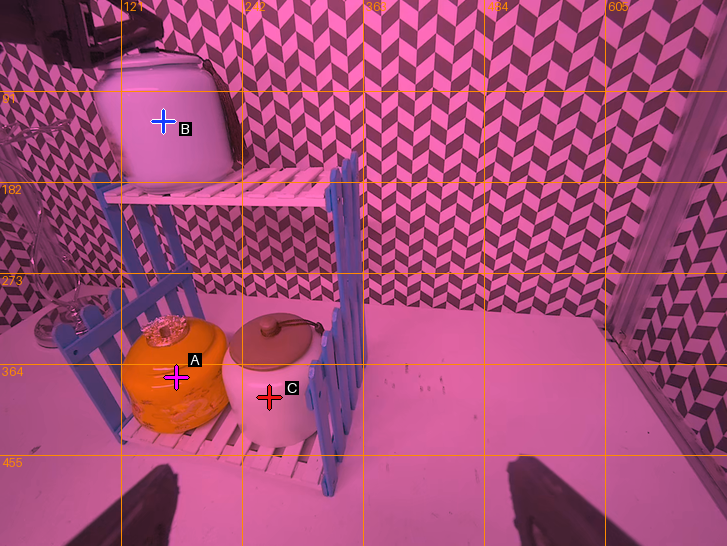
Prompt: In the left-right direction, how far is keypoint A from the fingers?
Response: Left by 0.172 m.

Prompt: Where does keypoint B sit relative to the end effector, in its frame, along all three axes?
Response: Left by 0.157 m, up by 0.071 m, forward by 0.288 m.

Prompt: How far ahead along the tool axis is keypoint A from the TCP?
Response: About 0.236 m.

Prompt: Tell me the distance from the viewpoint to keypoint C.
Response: About 0.360 m.

